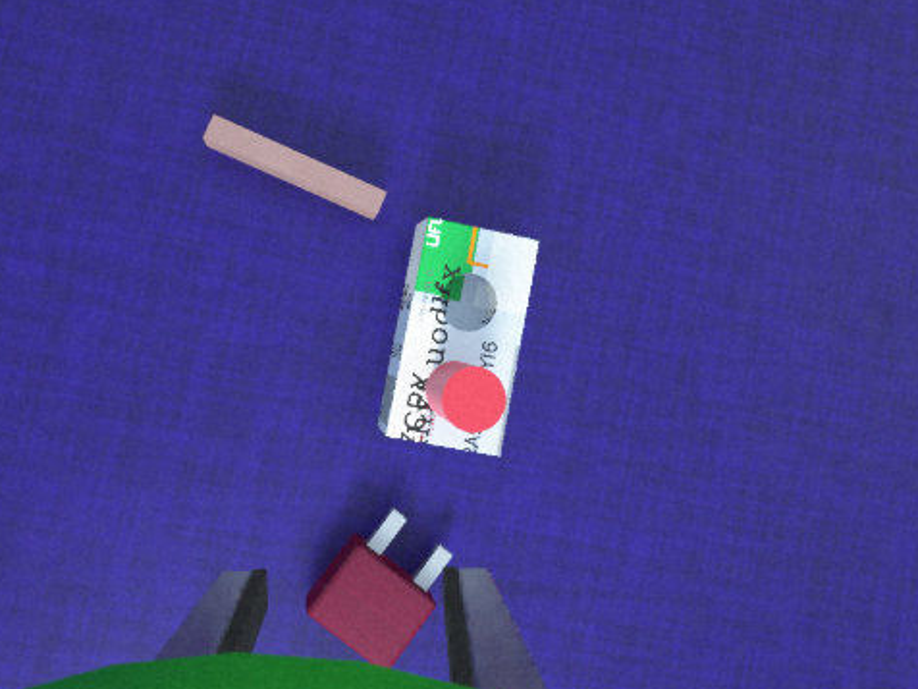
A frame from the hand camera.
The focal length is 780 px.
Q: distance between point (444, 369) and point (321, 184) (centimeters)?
8.2 cm
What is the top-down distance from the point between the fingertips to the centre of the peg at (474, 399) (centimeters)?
5.1 cm
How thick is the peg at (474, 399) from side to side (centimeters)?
2.1 cm
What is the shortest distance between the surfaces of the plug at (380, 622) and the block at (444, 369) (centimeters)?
2.8 cm
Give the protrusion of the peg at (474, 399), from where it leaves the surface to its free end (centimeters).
3.1 cm
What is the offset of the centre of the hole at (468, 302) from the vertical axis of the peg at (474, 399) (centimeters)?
3.2 cm
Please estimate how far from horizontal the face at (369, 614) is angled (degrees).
0 deg
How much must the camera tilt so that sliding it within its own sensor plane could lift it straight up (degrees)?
77 deg
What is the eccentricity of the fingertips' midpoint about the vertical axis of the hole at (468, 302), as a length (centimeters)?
7.3 cm
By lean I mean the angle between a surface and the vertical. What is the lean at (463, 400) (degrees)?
90 deg
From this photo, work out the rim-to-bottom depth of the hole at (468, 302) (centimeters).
1.1 cm
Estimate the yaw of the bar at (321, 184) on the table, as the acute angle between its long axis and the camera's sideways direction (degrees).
23 deg
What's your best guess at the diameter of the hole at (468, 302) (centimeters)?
2.1 cm
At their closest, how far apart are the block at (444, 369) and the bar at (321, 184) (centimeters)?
1.7 cm
